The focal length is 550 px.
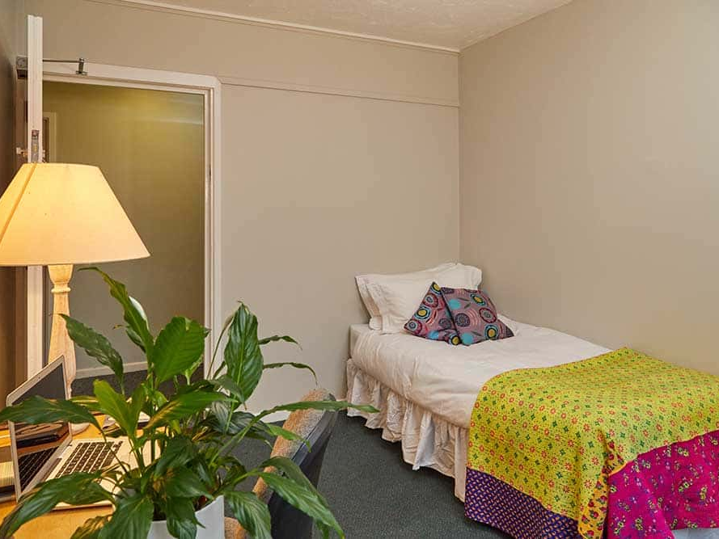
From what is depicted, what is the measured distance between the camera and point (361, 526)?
7.88 feet

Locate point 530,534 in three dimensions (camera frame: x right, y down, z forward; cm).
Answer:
(68, 106, 218)

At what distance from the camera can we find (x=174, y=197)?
503 centimetres

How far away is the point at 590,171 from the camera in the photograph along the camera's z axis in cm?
315

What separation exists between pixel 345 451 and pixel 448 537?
0.99m

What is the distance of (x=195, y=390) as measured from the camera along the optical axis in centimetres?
89

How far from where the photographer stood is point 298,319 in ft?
12.1

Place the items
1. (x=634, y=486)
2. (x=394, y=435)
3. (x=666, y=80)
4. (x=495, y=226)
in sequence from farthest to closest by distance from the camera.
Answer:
(x=495, y=226)
(x=394, y=435)
(x=666, y=80)
(x=634, y=486)

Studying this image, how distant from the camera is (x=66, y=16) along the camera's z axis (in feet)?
10.0

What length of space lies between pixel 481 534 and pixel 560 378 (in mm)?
760

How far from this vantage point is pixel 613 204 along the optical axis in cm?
302

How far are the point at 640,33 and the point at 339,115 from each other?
6.09 ft

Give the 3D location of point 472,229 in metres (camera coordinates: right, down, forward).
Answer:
(0.84, -0.30, 4.08)

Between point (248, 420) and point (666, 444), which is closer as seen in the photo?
point (248, 420)

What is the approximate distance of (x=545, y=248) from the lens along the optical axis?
136 inches

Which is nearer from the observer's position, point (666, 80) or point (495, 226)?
point (666, 80)

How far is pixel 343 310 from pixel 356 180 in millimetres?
914

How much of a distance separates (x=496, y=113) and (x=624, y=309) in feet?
5.31

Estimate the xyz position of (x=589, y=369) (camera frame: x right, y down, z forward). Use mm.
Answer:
(1109, 484, 2640)

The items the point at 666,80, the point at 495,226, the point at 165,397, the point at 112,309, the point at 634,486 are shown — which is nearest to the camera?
the point at 165,397

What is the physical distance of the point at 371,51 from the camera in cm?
383

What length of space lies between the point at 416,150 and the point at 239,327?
324cm

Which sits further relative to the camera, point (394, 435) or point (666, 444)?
point (394, 435)
